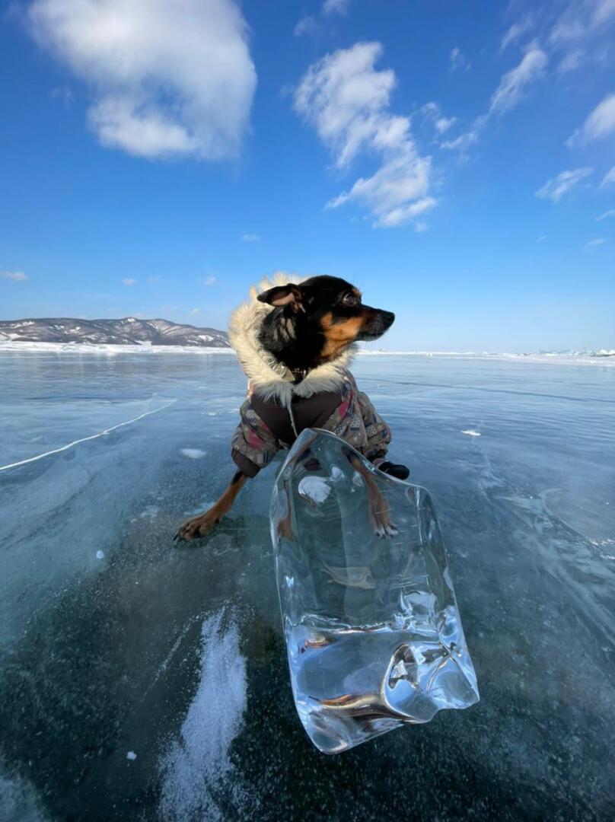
Prompt: Pixel x=76, y=682 or the dog at x=303, y=383: which one is farther away from the camera? Tell me briefly.
Response: That would be the dog at x=303, y=383.

Prompt: is the dog jacket closer than 0.9 meters to the camera
Response: yes

Prompt: What is the true 3D distance from pixel x=195, y=680 to the dog at x=303, y=383? Tell me briefly.
Response: 0.285 meters

Prompt: The fur-trimmed hood — depth? Tell me briefly.
Response: Maybe 0.481 meters.

Prompt: What is the true 3D distance from the dog jacket at x=296, y=400 to the fur-trimmed hood at x=266, y=362? Tell me briefly.
Response: I'd say 0.069 meters.

Prompt: What's the camera's distance to pixel x=195, y=680? Tell me briefly.
Response: About 0.261 meters from the camera.

Prompt: Depth reading at pixel x=584, y=637? Tell me briefly.
Response: Roughly 0.289 meters from the viewpoint.

